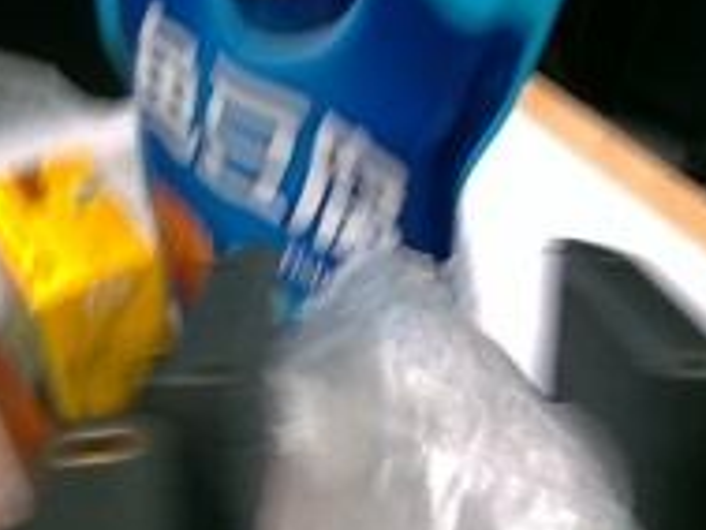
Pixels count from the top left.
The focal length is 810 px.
Query: i need the depth for the point at (562, 222)
I need it in cm. No need to be exact.
Result: 44 centimeters
Query: What's the distance to the blue pouch located at (341, 46) from the camera position in cm? No need to be exact.
Result: 20 centimeters
Query: What's the z-distance of the point at (427, 98) from the camera in cm? No need to be exact.
Result: 18 centimeters
Query: Where along the depth axis is the point at (394, 199), counting from the camera in cm? No need to be exact.
Result: 20 centimeters
